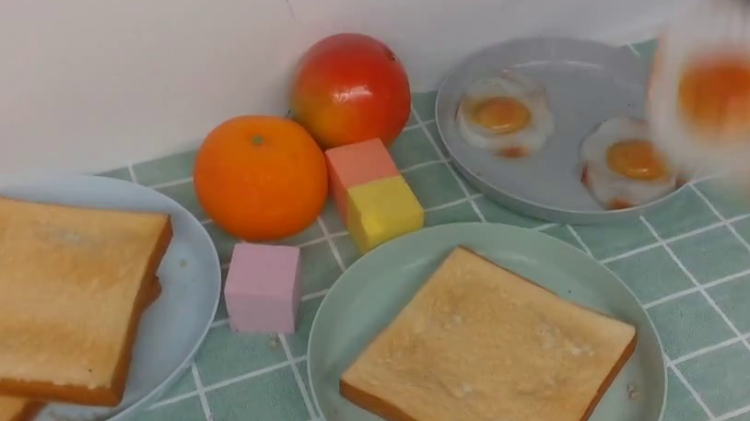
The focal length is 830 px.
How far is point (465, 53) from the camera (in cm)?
59.9
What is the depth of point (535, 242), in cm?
49.4
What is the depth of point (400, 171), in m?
0.500
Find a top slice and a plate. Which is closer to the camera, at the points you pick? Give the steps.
Top slice: at (486, 370), depth ≈ 40.7 cm
Plate: at (376, 287), depth ≈ 47.8 cm
Depths: 40.7 < 47.8
Closer: top slice
